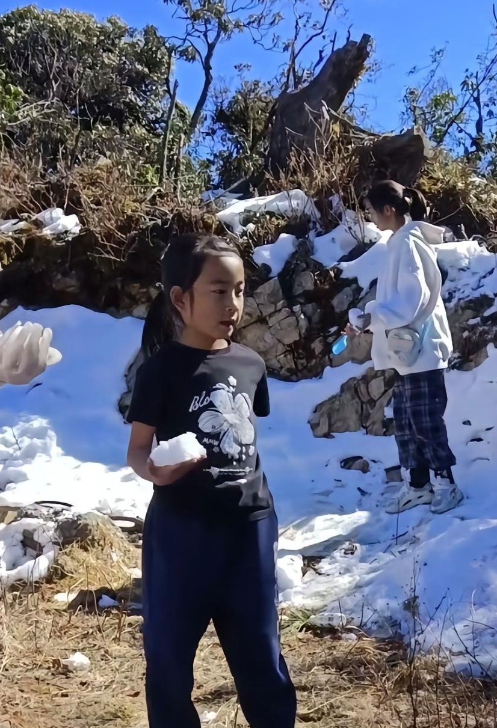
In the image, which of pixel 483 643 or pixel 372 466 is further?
pixel 372 466

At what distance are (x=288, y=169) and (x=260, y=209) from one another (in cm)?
117

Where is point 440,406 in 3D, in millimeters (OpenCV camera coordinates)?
(992, 220, 3719)

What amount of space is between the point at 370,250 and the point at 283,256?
754 millimetres

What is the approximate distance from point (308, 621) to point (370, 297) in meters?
3.31

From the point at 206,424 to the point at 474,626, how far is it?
152 centimetres

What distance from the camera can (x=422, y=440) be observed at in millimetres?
3790

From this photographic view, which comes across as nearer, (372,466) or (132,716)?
(132,716)

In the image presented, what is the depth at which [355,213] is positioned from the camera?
6422 mm

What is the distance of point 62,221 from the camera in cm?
674

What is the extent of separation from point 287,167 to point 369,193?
4374mm

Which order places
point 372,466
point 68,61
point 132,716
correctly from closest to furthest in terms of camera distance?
point 132,716 < point 372,466 < point 68,61

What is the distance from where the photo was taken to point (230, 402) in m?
1.72

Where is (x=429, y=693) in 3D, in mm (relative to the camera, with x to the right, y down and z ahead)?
(553, 1004, 2219)

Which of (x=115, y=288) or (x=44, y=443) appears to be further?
(x=115, y=288)

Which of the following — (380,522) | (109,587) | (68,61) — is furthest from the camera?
(68,61)

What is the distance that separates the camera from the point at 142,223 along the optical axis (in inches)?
263

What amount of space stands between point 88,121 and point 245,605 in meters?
11.6

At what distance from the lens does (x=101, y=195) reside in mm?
6965

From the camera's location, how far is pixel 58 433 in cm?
548

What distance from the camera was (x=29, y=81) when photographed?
1178 cm

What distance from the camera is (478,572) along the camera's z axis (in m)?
2.92

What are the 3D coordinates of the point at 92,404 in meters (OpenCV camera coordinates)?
(-1.27, 0.33, 5.90)
